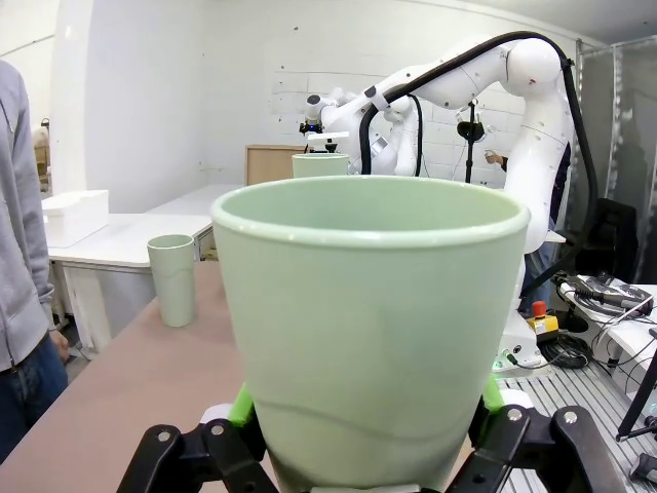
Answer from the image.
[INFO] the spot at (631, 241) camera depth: 85.6 inches
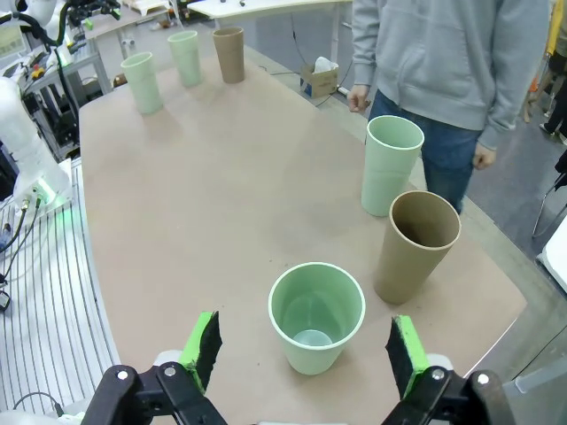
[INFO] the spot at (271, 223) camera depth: 21.5 inches
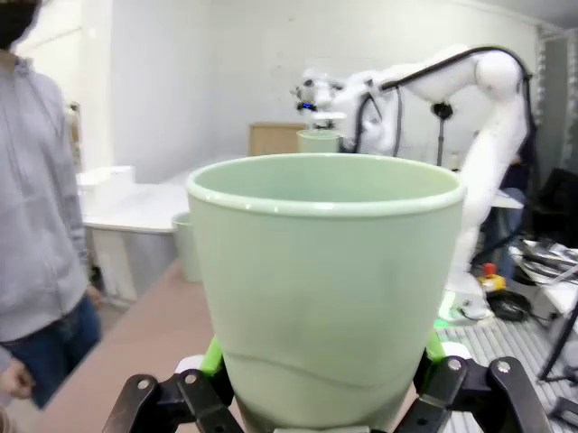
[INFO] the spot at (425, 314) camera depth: 3.0 inches
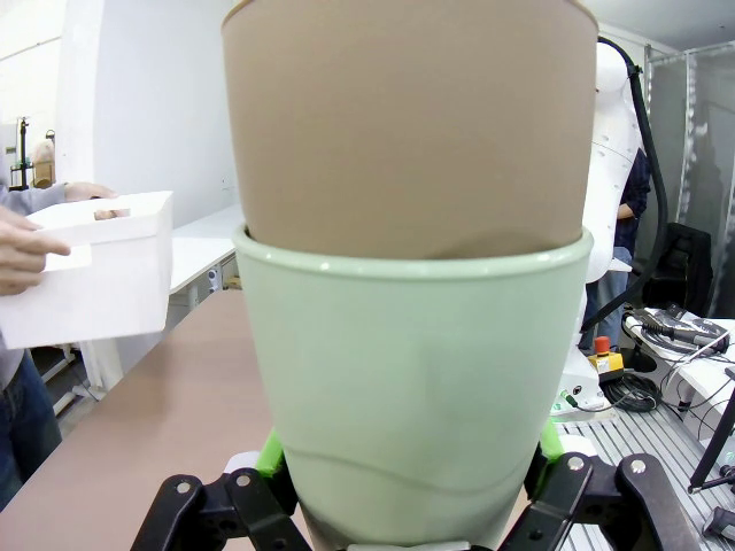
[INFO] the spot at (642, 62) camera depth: 122.4 inches
